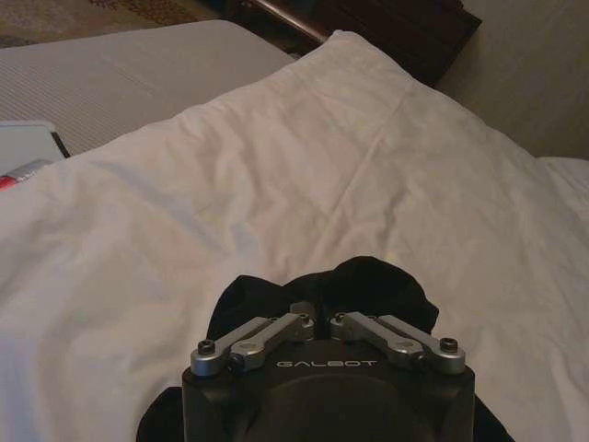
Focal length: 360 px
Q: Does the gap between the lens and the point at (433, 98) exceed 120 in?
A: no
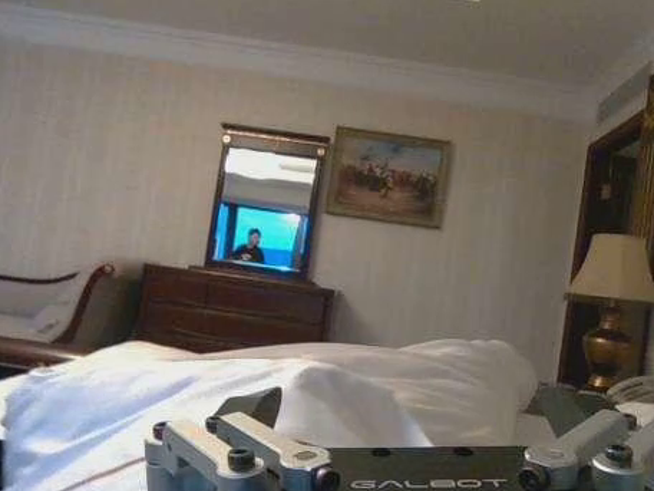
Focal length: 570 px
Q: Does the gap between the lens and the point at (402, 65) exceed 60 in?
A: yes
